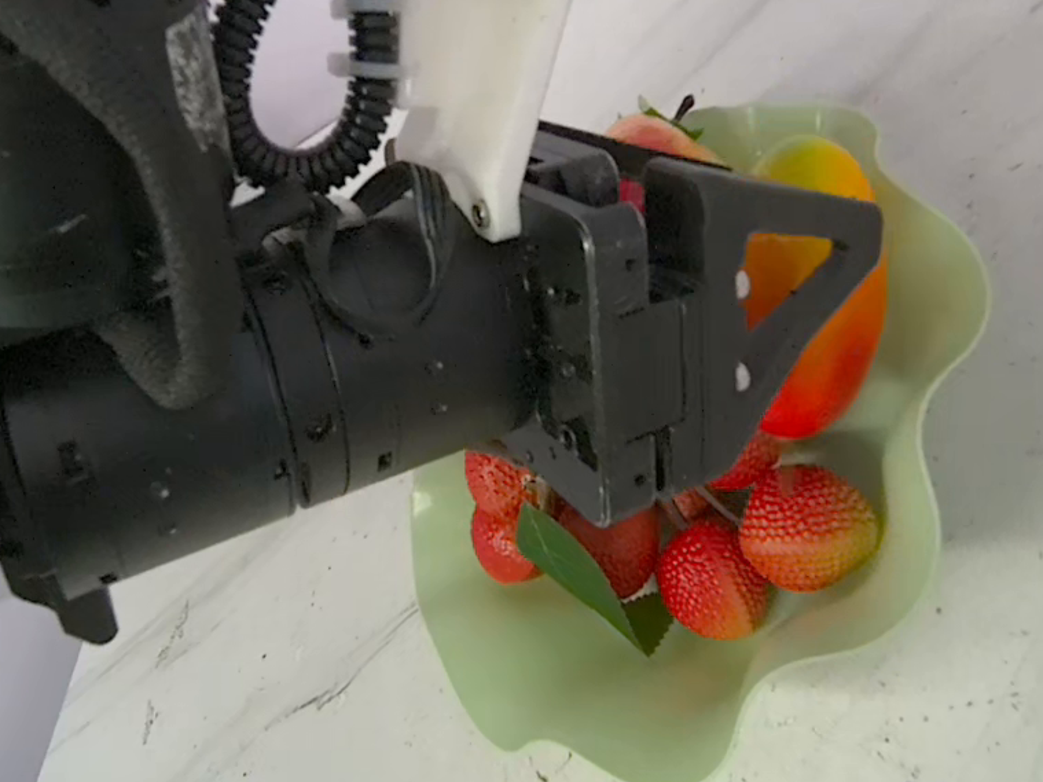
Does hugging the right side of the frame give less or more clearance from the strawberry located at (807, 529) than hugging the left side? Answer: Less
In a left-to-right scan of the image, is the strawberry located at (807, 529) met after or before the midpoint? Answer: After
